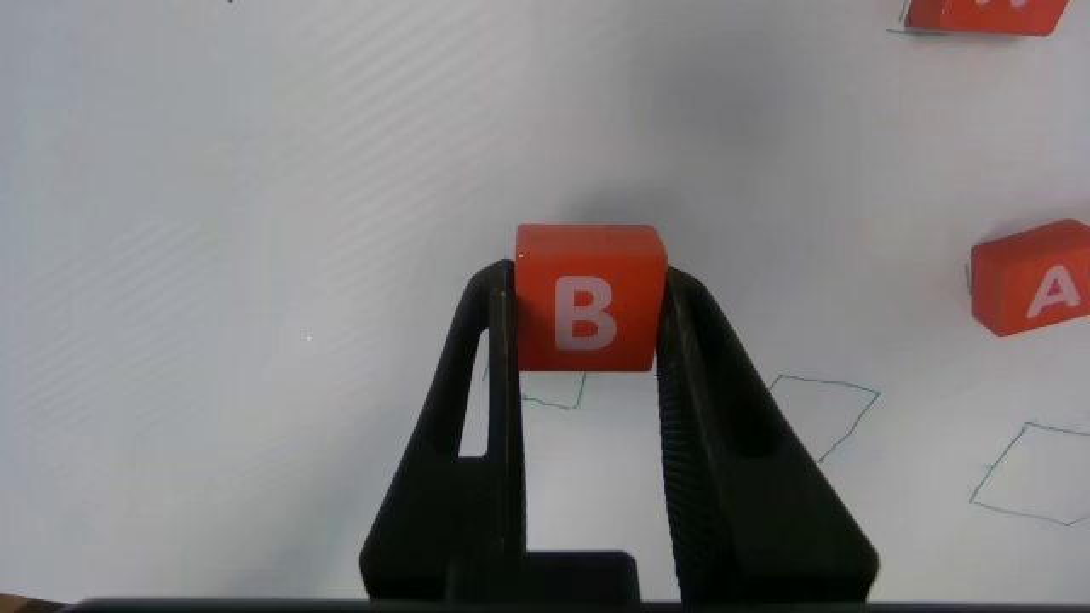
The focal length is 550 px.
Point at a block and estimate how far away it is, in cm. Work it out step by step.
Pixel: (588, 266)
Opposite edges: (516, 297), (661, 297)
Size in pixels = 661 − 516 = 145 px
Actual size ≈ 2.9 cm
Distance = focal length × actual size / size in pixels = 550 × 2.9 / 145 = 11.0 cm
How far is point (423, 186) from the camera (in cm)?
17.8
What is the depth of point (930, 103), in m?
0.159
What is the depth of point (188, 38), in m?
0.158
